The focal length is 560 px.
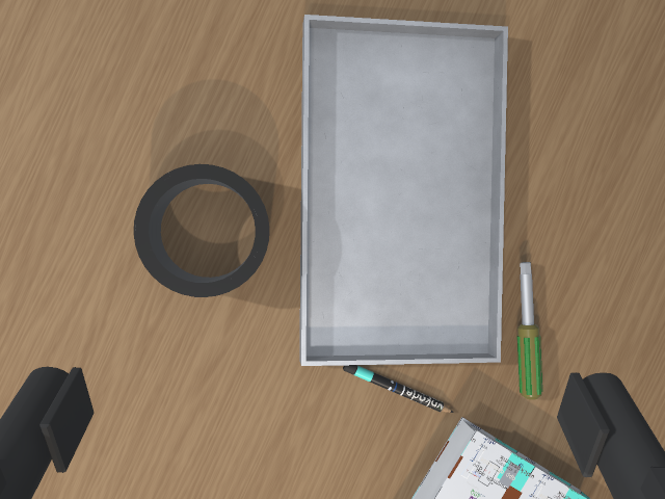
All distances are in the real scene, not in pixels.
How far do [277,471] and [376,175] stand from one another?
0.858 ft

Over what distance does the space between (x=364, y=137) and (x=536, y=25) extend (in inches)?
7.14

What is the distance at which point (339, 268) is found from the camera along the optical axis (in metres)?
0.470

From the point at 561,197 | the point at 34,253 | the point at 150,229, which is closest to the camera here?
the point at 150,229

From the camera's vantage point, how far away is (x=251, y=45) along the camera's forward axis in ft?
1.500

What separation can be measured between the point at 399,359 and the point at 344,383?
53 millimetres

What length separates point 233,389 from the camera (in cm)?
46.6

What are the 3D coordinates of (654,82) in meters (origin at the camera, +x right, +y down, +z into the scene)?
(0.287, -0.149, 0.501)

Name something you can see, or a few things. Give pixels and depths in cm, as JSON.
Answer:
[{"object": "pen", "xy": [396, 388], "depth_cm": 47.3}, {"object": "screwdriver", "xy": [529, 341], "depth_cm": 47.7}, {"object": "tray", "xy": [401, 191], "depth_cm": 47.4}]

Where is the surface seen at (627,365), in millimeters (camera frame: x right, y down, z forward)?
(266, 105, 508)

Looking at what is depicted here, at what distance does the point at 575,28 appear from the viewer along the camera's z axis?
0.490 metres

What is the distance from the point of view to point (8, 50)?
1.427ft

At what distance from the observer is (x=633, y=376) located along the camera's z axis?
0.509 metres

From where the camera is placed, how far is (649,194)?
0.504 meters

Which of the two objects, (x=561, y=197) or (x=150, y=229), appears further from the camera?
(x=561, y=197)

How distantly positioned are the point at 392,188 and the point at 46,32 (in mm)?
298

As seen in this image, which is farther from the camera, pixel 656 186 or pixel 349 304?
pixel 656 186

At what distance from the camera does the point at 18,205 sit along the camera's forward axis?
44.0 cm
